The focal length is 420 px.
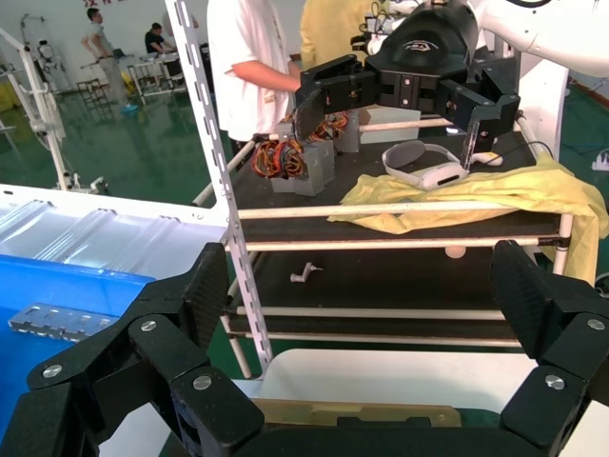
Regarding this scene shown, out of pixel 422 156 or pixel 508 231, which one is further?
pixel 422 156

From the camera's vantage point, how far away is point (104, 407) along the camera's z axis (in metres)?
0.099

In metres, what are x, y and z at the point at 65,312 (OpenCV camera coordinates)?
(-0.277, 0.098, 0.497)

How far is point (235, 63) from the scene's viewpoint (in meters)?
1.509

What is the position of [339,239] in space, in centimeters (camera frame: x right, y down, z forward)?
(9.8, 3.0, 114.0)

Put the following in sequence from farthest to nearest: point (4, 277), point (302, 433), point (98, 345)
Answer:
point (4, 277), point (98, 345), point (302, 433)

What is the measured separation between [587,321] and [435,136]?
61.48 inches

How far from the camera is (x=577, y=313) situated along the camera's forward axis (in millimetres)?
104

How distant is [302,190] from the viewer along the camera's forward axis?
1.352 metres

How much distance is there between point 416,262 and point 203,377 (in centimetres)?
155.5

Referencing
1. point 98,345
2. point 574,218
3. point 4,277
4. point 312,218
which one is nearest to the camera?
point 98,345

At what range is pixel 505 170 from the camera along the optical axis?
47.21 inches

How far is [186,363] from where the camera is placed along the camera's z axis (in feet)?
0.304

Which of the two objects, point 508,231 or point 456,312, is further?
point 456,312

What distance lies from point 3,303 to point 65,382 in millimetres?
540

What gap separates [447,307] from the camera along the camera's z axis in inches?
52.68

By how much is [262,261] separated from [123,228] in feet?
3.222

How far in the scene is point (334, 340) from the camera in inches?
53.02

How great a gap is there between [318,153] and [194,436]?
1293 mm

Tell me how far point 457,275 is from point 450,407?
3.089 feet

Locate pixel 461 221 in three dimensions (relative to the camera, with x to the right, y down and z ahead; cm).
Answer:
(41.0, -1.9, 105.6)

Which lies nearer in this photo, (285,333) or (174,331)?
(174,331)

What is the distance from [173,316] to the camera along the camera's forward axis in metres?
0.114
